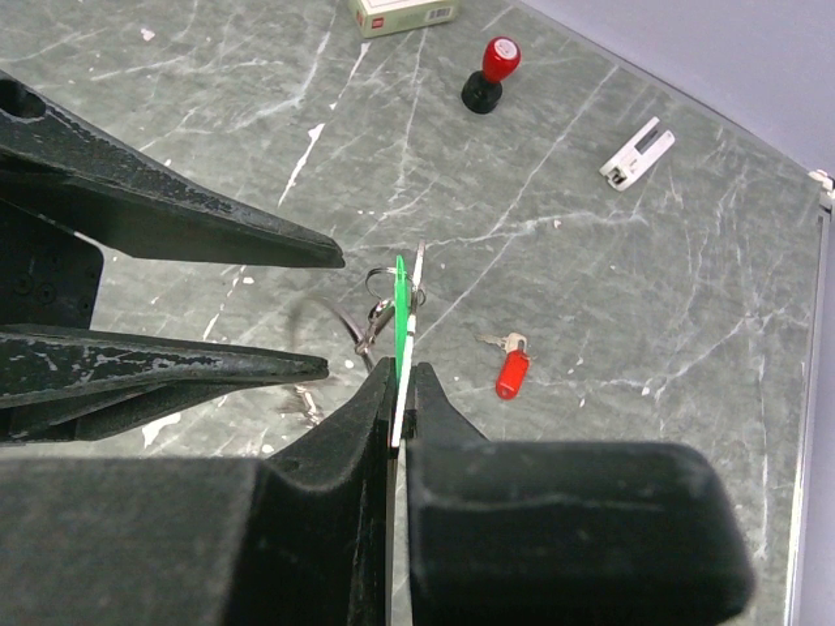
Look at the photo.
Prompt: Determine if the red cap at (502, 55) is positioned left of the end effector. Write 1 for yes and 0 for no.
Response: 0

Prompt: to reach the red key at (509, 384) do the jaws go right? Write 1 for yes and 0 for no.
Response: 1

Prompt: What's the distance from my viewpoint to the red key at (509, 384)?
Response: 47.3 cm

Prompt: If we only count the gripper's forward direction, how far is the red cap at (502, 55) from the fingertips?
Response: 41.6 cm

